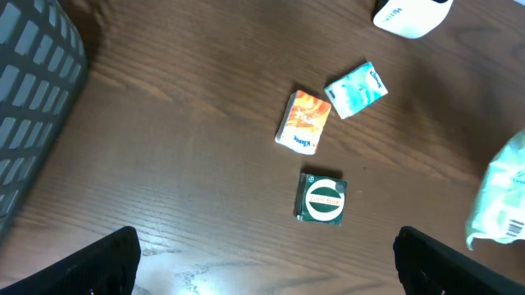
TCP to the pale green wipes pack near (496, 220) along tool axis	0.12 meters.
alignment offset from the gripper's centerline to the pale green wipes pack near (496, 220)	Right by 0.22 meters; down by 0.10 meters.
